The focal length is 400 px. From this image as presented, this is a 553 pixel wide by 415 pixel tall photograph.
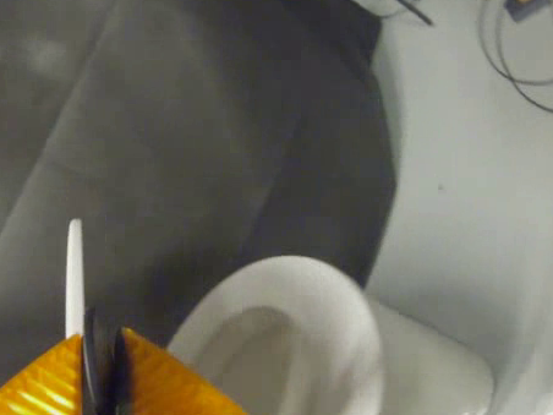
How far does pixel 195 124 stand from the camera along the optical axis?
2.037 ft

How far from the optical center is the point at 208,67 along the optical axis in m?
0.624

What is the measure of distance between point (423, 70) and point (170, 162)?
64.9cm

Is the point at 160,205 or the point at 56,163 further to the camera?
the point at 160,205

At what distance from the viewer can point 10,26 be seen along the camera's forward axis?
1.519ft

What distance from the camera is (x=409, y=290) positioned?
0.707m

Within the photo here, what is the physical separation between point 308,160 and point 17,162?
0.496 metres

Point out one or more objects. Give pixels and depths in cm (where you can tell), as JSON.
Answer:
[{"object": "white toilet lid", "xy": [72, 272]}, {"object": "black cloth wall", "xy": [63, 131], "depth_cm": 52.2}, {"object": "white toilet bowl", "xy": [282, 345]}, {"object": "white wall", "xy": [514, 192]}]

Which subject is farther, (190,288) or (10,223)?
(190,288)

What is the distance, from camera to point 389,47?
0.960 m

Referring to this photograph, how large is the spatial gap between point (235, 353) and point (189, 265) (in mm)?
251

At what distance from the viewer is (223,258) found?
666mm

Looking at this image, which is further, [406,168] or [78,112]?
[406,168]

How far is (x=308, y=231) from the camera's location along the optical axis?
29.19 inches

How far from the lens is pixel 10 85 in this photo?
47.5 cm

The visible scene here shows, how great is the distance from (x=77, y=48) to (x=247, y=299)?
48.9 centimetres

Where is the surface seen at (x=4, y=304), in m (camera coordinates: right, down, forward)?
(-0.402, 0.185, 0.499)

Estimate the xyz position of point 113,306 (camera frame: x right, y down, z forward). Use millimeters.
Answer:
(-248, 186, 585)
